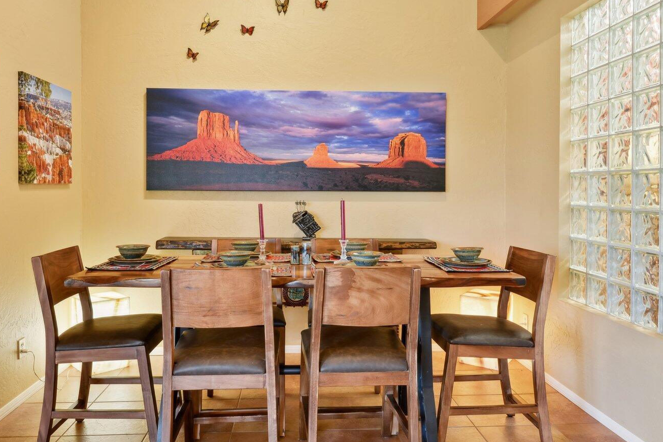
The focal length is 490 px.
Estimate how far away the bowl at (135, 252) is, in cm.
262.7
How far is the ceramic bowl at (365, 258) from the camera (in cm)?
249.7
